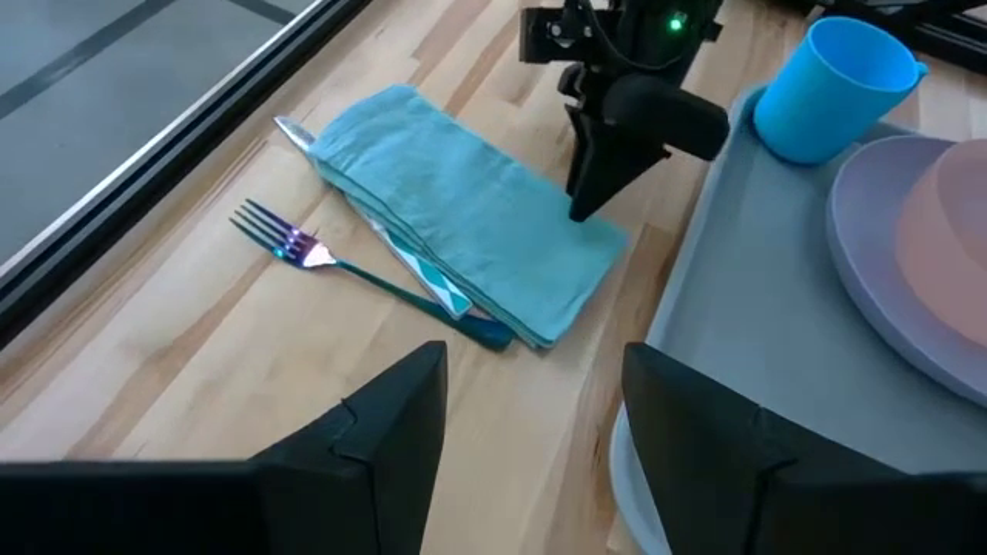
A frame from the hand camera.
How deep is the teal cloth napkin at (457,199) relative to the fingertips, in the gripper's pointing direction? Report lengths in cm. Roughly is fine. Leave out the unit.
Answer: 28
How deep is the mug at (824,71) relative to the fingertips, in the gripper's pointing direction? Report lengths in cm. Roughly is fine. Leave out the unit.
Answer: 32
How deep is the knife at (434,279) relative to the fingertips, in the gripper's pointing direction? Report lengths in cm. Roughly is fine. Leave out the unit.
Answer: 23
How deep is the fork at (286,241) relative to the fingertips, in the gripper's pointing direction? Report lengths in cm. Roughly is fine. Leave out the unit.
Answer: 24
how far sideways is the teal cloth napkin at (457,199) from the tool tip
Report lengths in cm. Roughly is fine. Leave out the unit. Use signs: + is left.
Answer: 4
Relative to the gripper's current aim, how far over and up or down is the mug at (824,71)? Report lengths in cm. Roughly is fine. Leave out the unit. Count left and up as positive.
Answer: (-24, 8)
